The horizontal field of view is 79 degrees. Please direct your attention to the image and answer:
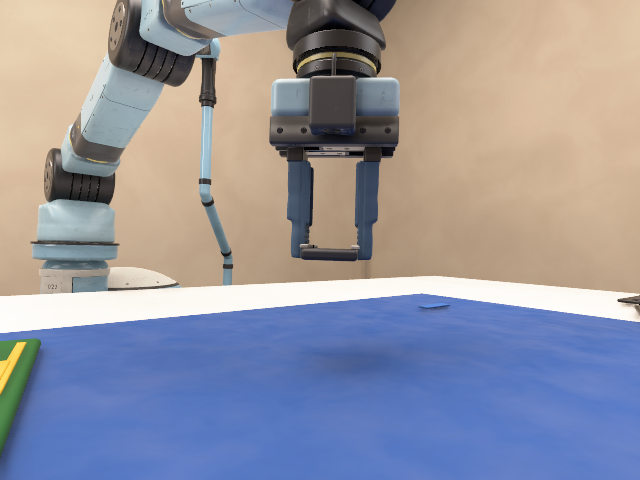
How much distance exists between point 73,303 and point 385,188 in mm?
2376

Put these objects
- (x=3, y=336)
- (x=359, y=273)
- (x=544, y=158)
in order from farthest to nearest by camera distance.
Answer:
(x=359, y=273)
(x=544, y=158)
(x=3, y=336)

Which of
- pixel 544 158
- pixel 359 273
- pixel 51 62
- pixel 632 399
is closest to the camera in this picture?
pixel 632 399

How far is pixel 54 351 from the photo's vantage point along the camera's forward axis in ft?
1.005

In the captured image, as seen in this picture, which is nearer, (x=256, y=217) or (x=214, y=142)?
(x=214, y=142)

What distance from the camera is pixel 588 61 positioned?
5.992ft

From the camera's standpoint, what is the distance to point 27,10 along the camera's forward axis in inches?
62.35

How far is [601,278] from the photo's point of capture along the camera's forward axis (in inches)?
69.27

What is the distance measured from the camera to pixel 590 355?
34.1 centimetres

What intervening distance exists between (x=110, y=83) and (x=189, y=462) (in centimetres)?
68.1

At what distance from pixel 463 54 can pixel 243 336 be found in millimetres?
2480

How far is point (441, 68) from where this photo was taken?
243.8cm

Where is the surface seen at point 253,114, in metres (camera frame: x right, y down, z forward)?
(-0.390, -0.737, 2.265)

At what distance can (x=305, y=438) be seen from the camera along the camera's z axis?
17.9 cm

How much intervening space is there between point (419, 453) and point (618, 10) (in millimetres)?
2336

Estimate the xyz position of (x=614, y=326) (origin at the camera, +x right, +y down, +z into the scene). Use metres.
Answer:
(0.367, 0.108, 0.482)

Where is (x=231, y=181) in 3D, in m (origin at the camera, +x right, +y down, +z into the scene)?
(-0.499, -0.330, 2.177)

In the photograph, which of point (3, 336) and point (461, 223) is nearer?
point (3, 336)

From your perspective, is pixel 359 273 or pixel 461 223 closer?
pixel 461 223

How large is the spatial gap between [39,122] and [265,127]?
111.6 centimetres

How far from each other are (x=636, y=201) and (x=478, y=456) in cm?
200.7

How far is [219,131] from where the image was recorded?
212.8 cm

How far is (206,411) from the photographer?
205 mm
